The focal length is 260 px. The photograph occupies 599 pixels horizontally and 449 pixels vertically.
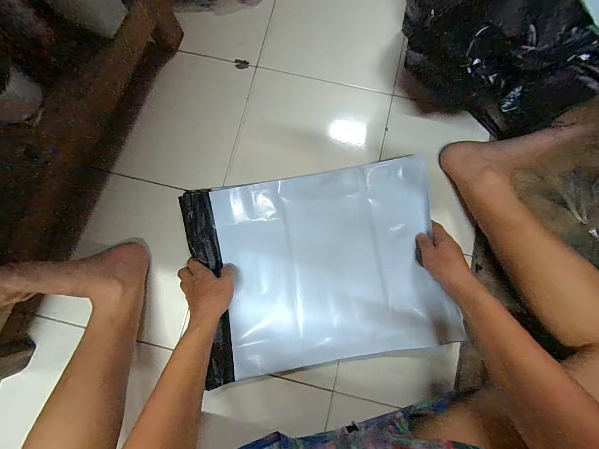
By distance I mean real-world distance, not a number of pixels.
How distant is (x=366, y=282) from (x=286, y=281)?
5.88 inches

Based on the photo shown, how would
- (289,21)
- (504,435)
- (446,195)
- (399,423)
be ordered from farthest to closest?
1. (289,21)
2. (446,195)
3. (399,423)
4. (504,435)

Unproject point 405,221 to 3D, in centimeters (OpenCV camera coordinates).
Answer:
(19.8, -0.5, 48.4)

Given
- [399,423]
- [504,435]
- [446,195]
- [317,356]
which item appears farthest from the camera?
[446,195]

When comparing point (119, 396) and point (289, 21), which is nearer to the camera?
point (119, 396)

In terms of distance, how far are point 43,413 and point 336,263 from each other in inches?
18.45

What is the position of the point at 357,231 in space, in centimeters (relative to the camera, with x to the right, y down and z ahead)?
(11.1, 1.3, 49.8)

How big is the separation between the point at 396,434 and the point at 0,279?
0.60 meters

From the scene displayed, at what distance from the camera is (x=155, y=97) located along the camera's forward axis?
1.889 ft

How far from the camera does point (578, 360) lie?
0.34 metres

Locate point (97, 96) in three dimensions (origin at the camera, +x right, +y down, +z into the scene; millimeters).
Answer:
(-370, -236, 474)

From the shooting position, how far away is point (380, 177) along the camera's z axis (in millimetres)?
498

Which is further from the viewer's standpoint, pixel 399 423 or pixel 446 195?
pixel 446 195

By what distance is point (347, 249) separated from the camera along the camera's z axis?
49.3 cm

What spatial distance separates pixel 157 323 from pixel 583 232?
82.0 cm

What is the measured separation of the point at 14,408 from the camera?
0.49 m

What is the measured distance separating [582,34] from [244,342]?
62.7cm

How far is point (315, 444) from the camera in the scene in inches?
15.00

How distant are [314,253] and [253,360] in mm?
217

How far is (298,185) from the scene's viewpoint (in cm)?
49.9

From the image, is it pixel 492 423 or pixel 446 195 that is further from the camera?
pixel 446 195

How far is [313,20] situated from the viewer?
59.4 cm

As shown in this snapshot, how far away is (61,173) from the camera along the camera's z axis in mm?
454
